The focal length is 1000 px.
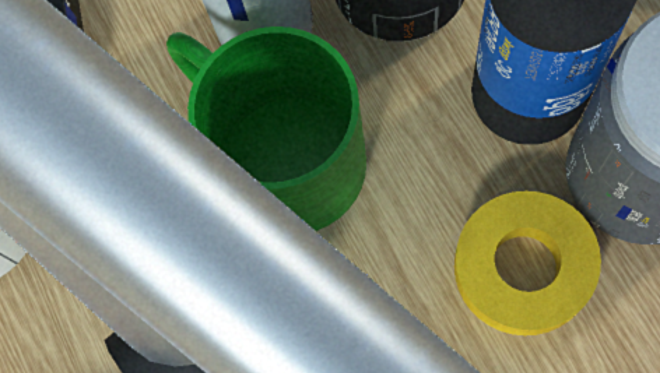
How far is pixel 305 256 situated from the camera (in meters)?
0.210

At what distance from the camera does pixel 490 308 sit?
18.99 inches

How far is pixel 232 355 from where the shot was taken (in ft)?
0.677

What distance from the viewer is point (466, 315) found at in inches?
19.73

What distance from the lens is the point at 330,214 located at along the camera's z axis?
50.4 cm

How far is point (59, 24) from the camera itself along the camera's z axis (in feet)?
0.688

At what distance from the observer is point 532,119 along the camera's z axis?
0.489 metres

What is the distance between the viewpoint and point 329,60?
1.528 ft

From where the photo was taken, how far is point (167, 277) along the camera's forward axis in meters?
0.203

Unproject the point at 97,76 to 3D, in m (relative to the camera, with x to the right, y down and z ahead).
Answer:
(-0.048, -0.023, 0.206)
